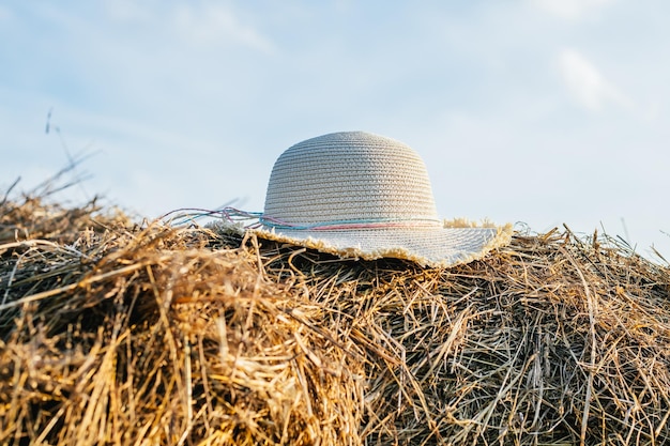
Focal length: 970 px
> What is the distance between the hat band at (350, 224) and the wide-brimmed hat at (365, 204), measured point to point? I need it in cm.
It comes to 2.9cm.
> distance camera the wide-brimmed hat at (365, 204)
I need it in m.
Roughly 1.096m.
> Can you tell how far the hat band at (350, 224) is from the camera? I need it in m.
Close to 1.088m.
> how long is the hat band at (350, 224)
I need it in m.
Looks like 0.199m.
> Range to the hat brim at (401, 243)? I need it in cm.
Approximately 103.6cm.
